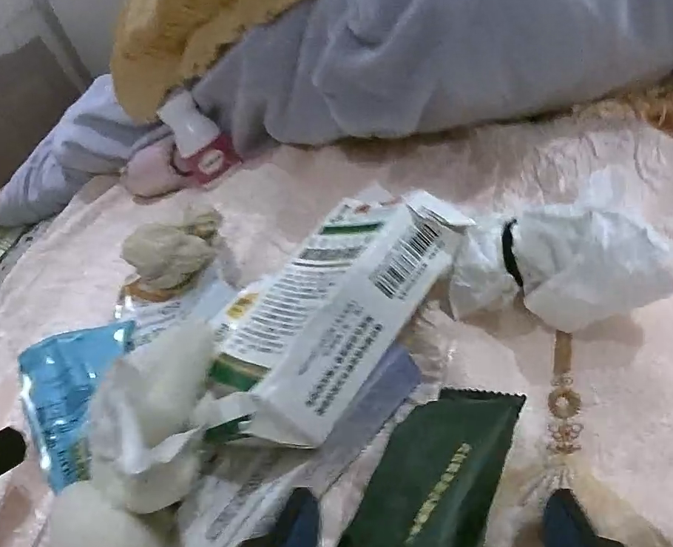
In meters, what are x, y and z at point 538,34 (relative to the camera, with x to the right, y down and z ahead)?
(0.092, -0.128, 0.194)

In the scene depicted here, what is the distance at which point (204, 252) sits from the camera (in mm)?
279

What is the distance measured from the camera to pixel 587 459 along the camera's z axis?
109 mm

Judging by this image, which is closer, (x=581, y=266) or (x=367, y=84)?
(x=581, y=266)

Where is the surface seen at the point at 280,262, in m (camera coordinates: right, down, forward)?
(-0.035, -0.008, 0.285)

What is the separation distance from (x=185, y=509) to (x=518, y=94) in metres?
0.257

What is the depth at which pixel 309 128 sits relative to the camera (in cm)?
35.2

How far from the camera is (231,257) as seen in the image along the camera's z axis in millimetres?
323

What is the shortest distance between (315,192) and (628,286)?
23.9 cm

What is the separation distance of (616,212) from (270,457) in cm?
14.1

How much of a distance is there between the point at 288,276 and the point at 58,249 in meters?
0.640

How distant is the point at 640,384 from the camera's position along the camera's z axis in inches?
4.53

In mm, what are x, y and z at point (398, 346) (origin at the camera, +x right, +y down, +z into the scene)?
(22, 26, 161)

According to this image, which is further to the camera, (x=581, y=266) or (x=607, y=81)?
(x=607, y=81)

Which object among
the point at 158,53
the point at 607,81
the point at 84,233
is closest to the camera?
the point at 607,81

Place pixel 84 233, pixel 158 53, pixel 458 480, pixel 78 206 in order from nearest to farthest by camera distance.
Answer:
1. pixel 458 480
2. pixel 158 53
3. pixel 84 233
4. pixel 78 206

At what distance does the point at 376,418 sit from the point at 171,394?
0.239ft

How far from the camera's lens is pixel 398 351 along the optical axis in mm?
159

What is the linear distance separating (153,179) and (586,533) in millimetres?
552

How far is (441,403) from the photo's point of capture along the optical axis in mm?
121

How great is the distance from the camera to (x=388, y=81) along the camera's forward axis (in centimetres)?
23.7

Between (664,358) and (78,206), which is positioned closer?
(664,358)

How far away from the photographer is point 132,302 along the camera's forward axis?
0.284m
